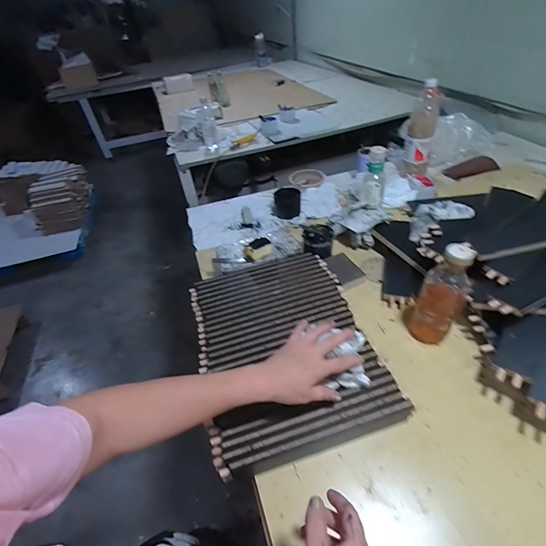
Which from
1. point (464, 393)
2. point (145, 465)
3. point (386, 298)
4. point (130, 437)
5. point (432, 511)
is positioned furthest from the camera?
point (145, 465)

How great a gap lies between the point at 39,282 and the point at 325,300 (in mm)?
2307

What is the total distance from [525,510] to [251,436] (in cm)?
38.1

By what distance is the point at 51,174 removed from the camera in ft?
7.417

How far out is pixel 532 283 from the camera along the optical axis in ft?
1.810

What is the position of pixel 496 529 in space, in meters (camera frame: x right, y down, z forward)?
(0.292, 0.335, 0.411)

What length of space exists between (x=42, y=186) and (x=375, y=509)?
2.691 meters

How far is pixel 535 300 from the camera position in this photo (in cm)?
53.2

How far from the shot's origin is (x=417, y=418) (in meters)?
0.515

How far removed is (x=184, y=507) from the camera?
1.146 m

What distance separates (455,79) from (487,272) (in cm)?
152.6

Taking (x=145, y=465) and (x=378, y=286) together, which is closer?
(x=378, y=286)

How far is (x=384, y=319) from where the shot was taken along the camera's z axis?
669 millimetres

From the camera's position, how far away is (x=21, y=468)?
0.753 ft

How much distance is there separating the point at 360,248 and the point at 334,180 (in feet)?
1.362

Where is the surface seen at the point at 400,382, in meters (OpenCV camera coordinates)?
(0.223, 0.191, 0.552)

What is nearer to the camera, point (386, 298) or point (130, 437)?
point (130, 437)

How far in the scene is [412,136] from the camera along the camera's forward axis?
107.2 cm

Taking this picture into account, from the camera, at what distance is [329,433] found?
46.4 centimetres

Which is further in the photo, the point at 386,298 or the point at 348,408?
the point at 386,298

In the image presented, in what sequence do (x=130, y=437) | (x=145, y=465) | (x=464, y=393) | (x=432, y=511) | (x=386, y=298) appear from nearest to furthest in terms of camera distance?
(x=130, y=437) → (x=432, y=511) → (x=464, y=393) → (x=386, y=298) → (x=145, y=465)

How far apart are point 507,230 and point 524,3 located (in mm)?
1364

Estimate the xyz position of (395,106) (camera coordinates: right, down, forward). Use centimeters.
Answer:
(68.0, -92.4, 175.5)
